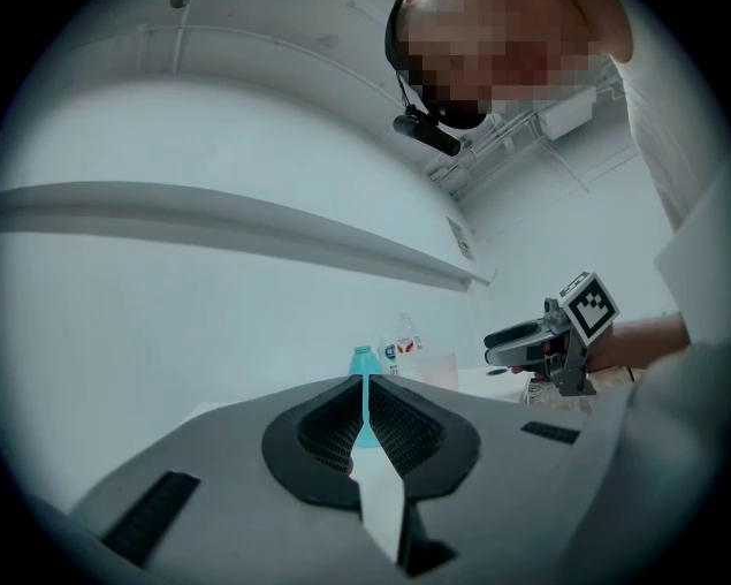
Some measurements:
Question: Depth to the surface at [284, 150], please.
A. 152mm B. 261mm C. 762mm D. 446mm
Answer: C

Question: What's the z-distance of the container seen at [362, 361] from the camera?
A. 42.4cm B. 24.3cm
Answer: B

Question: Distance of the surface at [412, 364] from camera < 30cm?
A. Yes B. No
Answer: B

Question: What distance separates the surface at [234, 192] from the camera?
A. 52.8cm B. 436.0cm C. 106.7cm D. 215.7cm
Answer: A

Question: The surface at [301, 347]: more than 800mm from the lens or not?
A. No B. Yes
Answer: A

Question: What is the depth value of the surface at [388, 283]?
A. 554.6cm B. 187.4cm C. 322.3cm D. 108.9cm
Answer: D

